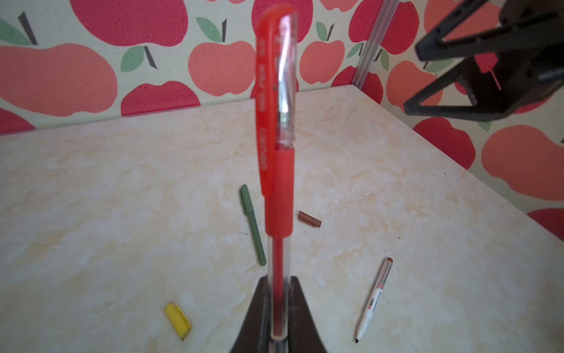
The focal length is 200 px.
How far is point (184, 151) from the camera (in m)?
0.413
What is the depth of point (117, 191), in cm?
33.4
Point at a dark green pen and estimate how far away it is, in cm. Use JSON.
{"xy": [243, 191], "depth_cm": 35.8}
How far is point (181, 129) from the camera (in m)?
0.454
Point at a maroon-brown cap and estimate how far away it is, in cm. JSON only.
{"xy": [306, 218], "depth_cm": 34.5}
